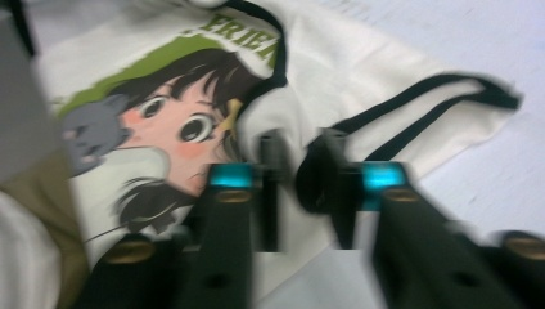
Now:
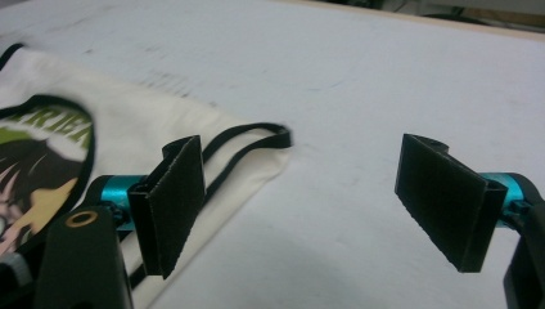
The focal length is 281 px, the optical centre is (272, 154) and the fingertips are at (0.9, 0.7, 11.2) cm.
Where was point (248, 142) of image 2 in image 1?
[456, 94]
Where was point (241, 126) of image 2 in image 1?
[457, 74]
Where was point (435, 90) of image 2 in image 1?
out of view
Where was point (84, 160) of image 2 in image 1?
[268, 78]
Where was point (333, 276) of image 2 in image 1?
out of view
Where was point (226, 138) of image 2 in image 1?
[436, 84]
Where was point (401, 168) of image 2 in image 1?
out of view
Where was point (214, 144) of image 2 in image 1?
[415, 89]
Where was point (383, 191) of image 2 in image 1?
out of view
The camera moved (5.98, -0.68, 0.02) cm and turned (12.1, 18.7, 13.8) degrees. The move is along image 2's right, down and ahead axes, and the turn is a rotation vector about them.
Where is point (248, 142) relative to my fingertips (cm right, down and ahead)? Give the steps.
Same point in image 1: (456, 94)
Lens distortion: small
With the camera's turn undone = (456, 94) rotated by (-12.1, -18.7, -13.8) degrees = (332, 133)
Shift in x = 332 - 248 = 84 px
Pixels from centre = 332 - 272 = 60 px
Depth = (focal length * move right - pixels from centre * move ahead) / shift = (281 * 5.98 - 60 * 0.02) / 84 = (1680.38 - 1.2) / 84 = 1679.18 / 84 = 20.0 cm
Right of the camera = (x - centre x) * depth / focal length = (248 - 272) * 20.0 / 281 = -1.7 cm
Down from the camera = (y - centre y) * depth / focal length = (142 - 154) * 20.0 / 281 = -0.9 cm
Offset = (right, down, depth) - fingertips = (-1.7, -0.9, 20.0) - (0.9, 0.7, 11.2) = (-2.6, -1.6, 8.8) cm
Between the fingers? no
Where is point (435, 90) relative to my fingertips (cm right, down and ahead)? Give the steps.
Same point in image 1: out of view, so can't triangulate
Depth: about 24.2 cm
Right of the camera: about 14.2 cm
Down from the camera: about -5.5 cm
Offset = (right, down, depth) - fingertips = (14.2, -5.5, 24.2) - (0.9, 0.7, 11.2) = (13.3, -6.2, 13.0) cm
Between the fingers? no
